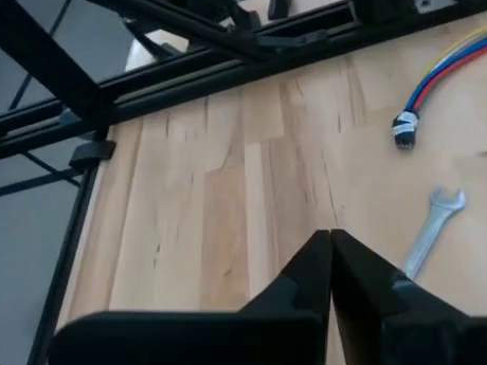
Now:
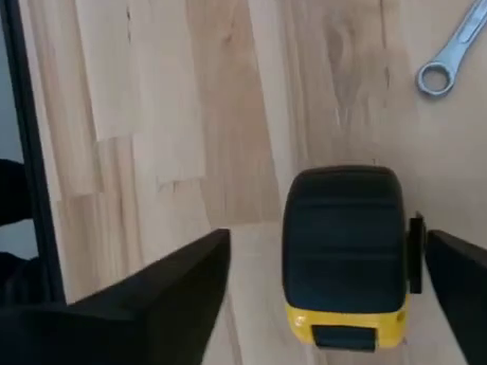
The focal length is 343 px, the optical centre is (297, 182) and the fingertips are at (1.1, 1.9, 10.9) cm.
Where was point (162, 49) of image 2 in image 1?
[177, 275]
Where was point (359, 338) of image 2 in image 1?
out of view
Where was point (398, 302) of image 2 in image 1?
out of view
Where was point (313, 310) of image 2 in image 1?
out of view
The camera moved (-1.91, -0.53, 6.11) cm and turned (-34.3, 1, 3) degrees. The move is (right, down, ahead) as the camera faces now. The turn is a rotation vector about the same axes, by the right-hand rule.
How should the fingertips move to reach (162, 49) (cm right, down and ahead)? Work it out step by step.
In image 1: (177, 275)
Lens distortion: small, but the parallax is too slight for a reliable depth
Depth: about 23.0 cm
Right of the camera: about -9.2 cm
Down from the camera: about -9.0 cm
From the fingertips = (right, down, depth) - fingertips = (-9.2, -9.0, 23.0) - (1.1, 1.9, 10.9) = (-10.3, -10.9, 12.1) cm
Between the fingers? no
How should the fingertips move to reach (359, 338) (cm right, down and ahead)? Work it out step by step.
In image 1: out of view, so can't triangulate
Depth: about 13.3 cm
Right of the camera = (x - centre x) * depth / focal length = (359 - 297) * 13.3 / 343 = 2.4 cm
Down from the camera = (y - centre y) * depth / focal length = (338 - 182) * 13.3 / 343 = 6.0 cm
From the fingertips = (right, down, depth) - fingertips = (2.4, 6.0, 13.3) - (1.1, 1.9, 10.9) = (1.3, 4.1, 2.4) cm
Between the fingers? no
